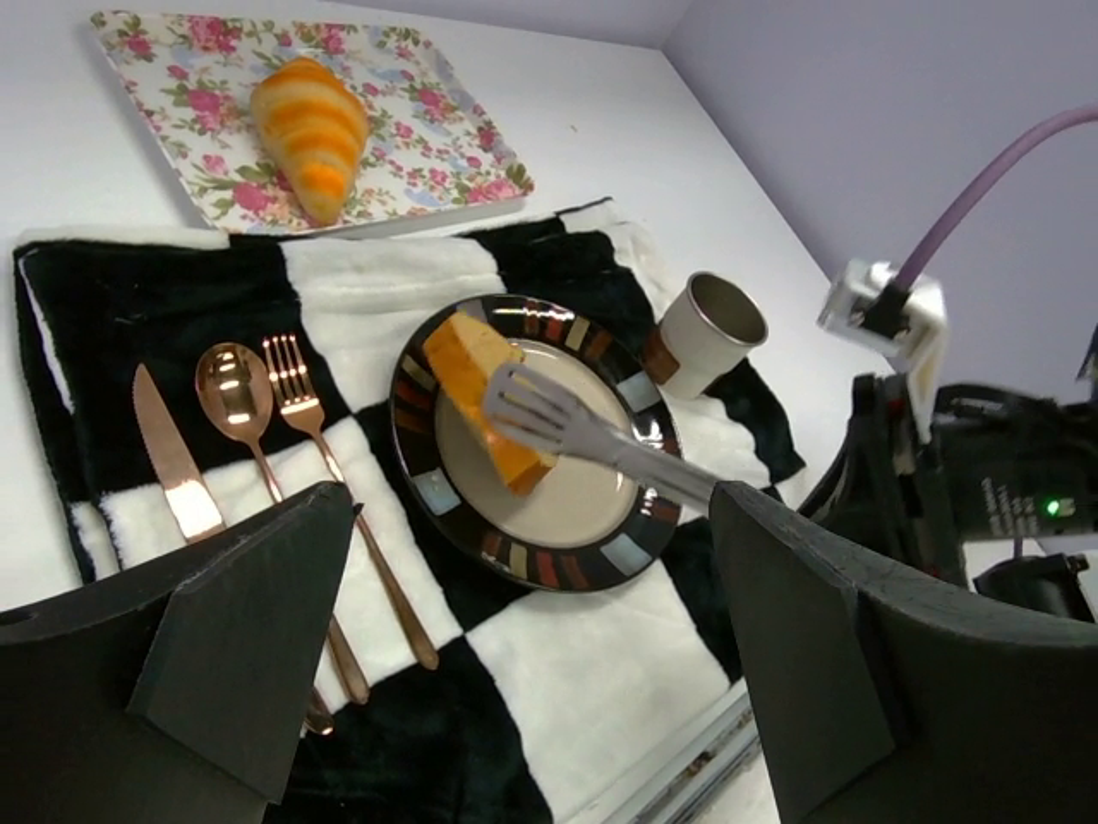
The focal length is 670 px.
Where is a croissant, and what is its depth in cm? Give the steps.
Position in the image: (314, 124)
Opposite edges: (278, 70), (353, 188)
Apparent span = √((353 - 278)² + (188 - 70)²) = 140 px
Physical span ≈ 9.8 cm
Distance = focal length · physical span / apparent span = 670 · 9.8 / 140 = 46.9 cm
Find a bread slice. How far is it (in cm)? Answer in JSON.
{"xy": [467, 351], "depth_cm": 40.6}
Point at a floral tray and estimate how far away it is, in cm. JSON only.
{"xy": [189, 69], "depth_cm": 49.2}
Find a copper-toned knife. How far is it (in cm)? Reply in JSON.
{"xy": [193, 505], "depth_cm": 33.9}
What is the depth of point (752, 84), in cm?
85.9
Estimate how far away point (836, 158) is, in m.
0.809
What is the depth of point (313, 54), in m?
0.564
